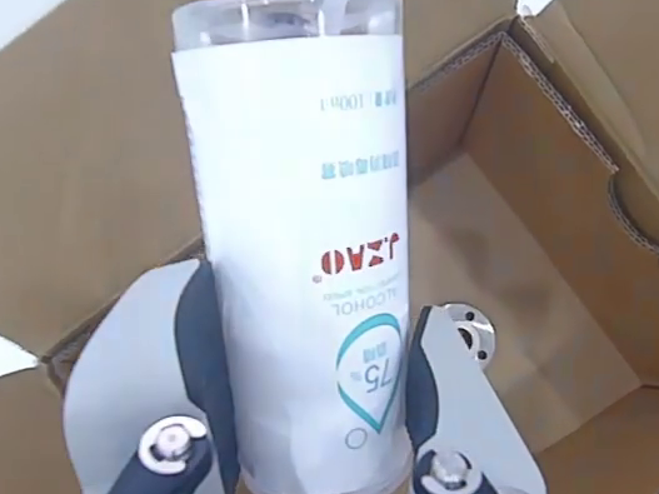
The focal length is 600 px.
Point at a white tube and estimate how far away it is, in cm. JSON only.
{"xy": [298, 114], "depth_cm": 9.5}
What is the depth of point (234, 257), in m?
0.11
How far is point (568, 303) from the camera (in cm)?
43.9
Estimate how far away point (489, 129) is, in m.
0.40
